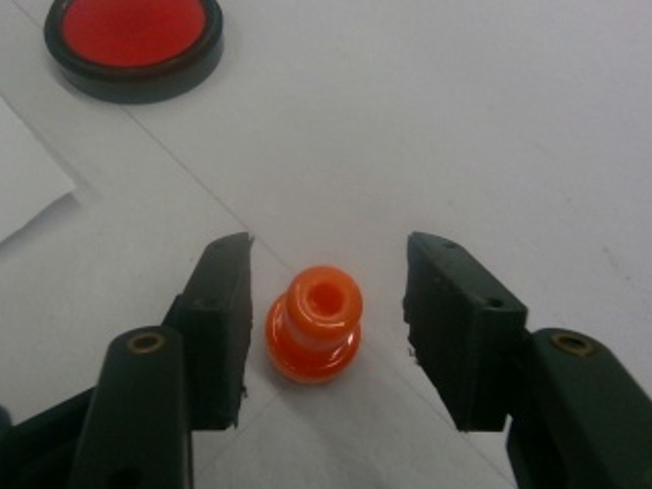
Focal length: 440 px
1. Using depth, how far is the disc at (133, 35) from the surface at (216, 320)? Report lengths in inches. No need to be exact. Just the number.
6
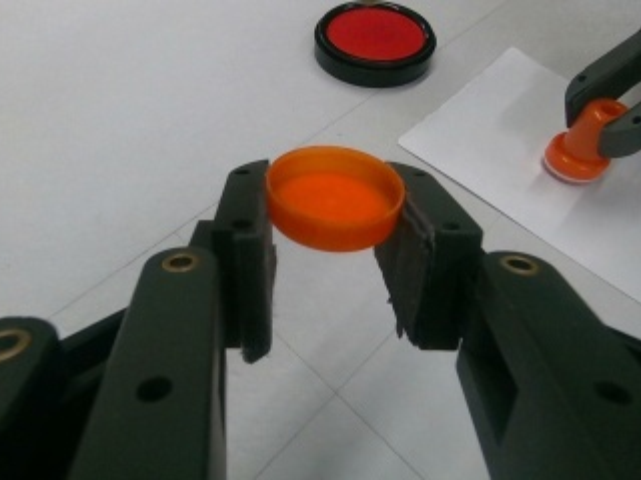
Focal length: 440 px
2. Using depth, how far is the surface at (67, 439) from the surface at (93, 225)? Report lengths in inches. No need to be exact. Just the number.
5
